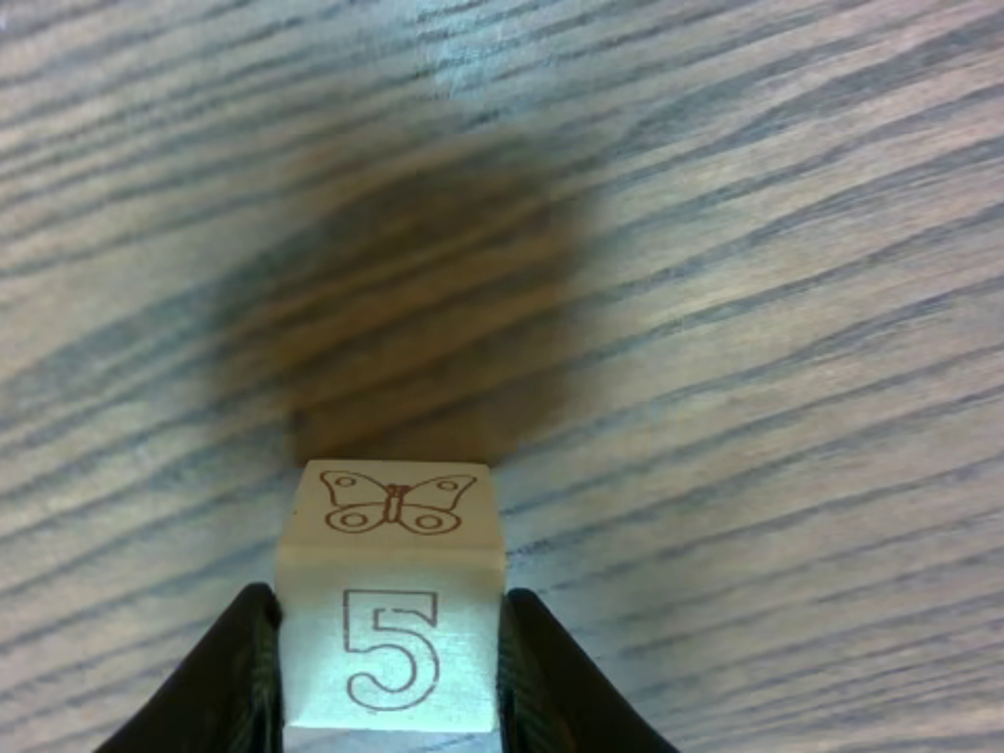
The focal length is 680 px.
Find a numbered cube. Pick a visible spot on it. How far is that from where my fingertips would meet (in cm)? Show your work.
Where the fingertips would meet: at (408, 623), depth ~ 9.5 cm
Numbered cube: at (390, 557), depth ~ 8.6 cm
Ahead = object depth - fingertip depth = 8.6 - 9.5 = -0.9 cm
Right of the fingertips ~ -0.2 cm
Down from the fingertips ~ -1.2 cm
Straight-line distance = sqrt(ahead**2 + right**2 + down**2) = sqrt((-0.9)**2 + (-0.2)**2 + (-1.2)**2) = 1.5 cm
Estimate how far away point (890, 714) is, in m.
0.13
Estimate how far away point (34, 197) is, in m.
0.10
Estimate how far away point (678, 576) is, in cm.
12.1
